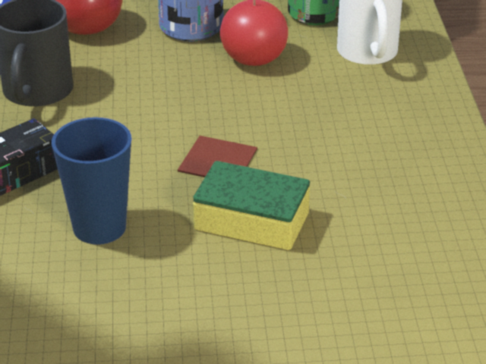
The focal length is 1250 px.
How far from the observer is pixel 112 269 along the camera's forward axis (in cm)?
108.0

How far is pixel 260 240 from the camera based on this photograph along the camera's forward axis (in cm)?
110.3

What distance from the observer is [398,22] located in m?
1.334

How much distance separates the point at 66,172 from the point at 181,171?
0.162 metres

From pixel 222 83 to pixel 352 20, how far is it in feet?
0.501

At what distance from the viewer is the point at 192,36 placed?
1.373 meters

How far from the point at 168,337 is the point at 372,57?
1.516ft

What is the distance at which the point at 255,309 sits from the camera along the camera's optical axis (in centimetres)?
104.1

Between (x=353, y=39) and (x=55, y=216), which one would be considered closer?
(x=55, y=216)

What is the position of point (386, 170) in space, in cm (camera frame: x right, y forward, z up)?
(13.7, 119.4, 1.1)

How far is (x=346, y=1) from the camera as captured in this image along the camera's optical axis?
1.316m

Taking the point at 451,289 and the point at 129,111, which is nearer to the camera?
the point at 451,289

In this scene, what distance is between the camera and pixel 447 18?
2961 mm

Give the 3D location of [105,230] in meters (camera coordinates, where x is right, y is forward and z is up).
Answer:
(-0.120, 1.096, -0.042)

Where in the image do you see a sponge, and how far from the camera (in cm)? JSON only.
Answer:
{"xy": [251, 205], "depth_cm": 109.0}

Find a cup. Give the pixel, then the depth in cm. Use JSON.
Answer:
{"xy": [94, 180], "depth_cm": 105.4}

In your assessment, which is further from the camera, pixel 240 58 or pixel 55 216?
pixel 240 58

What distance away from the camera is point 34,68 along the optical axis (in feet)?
4.112
